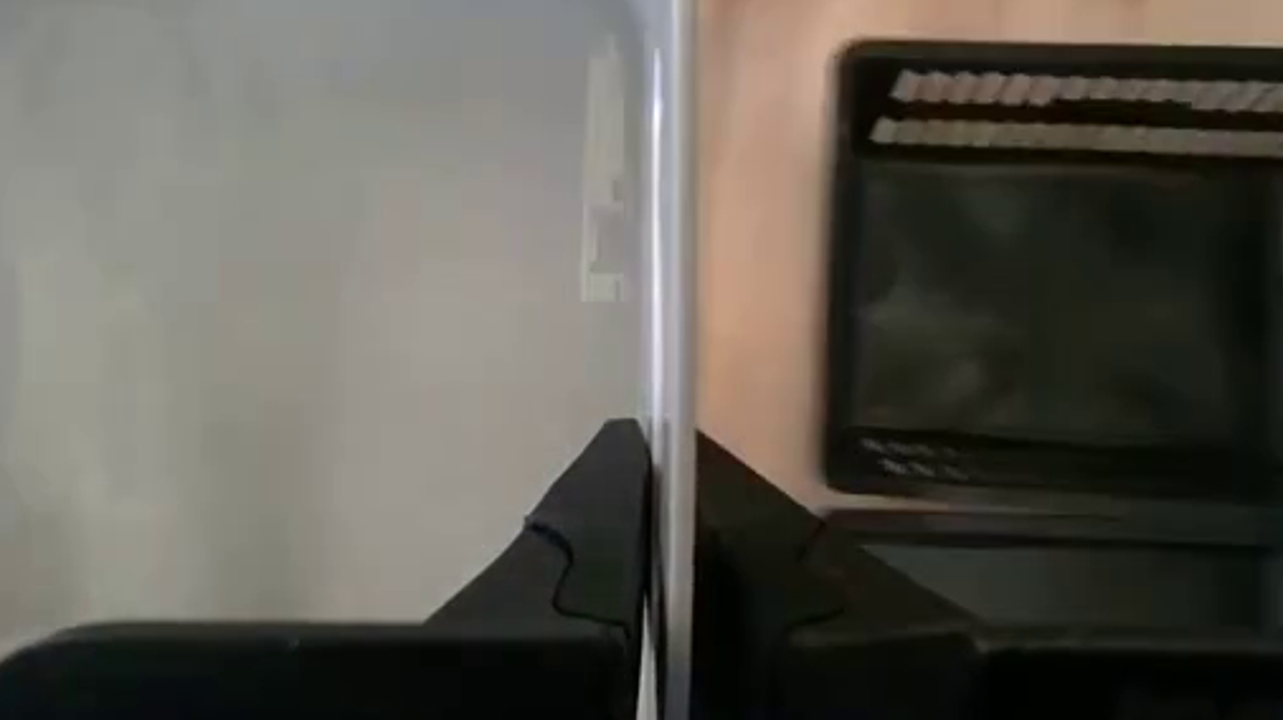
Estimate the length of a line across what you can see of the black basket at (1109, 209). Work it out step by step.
True size ≈ 12.2 cm
Opposite edges: (1107, 493), (1117, 47)
Apparent size = √((1117 - 1107)² + (493 - 47)²) = 446 px
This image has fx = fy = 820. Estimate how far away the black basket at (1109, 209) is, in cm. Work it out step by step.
Depth = focal length · true size / apparent size = 820 · 12.2 / 446 = 22.4 cm
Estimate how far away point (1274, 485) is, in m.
0.231
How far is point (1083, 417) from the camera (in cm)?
24.1
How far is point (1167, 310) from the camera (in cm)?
24.1
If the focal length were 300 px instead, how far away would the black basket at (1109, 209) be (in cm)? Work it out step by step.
Depth = focal length · true size / apparent size = 300 · 12.2 / 446 = 8.2 cm
